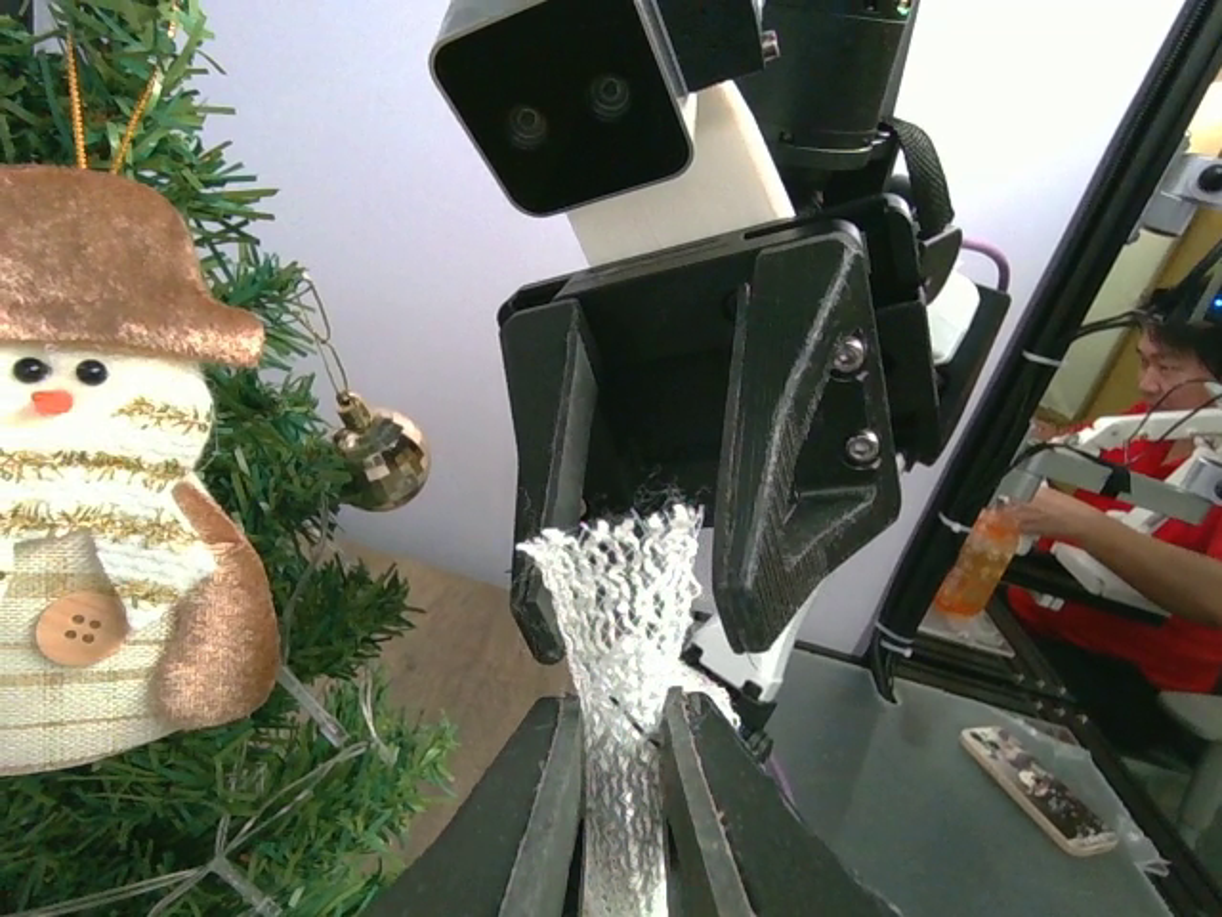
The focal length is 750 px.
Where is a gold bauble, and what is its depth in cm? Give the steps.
Pixel: (384, 447)
Endpoints: (382, 409), (382, 511)
Apparent size = 511 - 409 = 102 px
Physical size ~ 3.7 cm
Distance from the camera = focal length * physical size / apparent size = 750 * 3.7 / 102 = 27.2 cm
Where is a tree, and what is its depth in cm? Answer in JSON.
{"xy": [291, 476], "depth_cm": 22.0}
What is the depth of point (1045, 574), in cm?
128.9
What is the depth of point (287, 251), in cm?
76.4
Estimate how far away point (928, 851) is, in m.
0.637
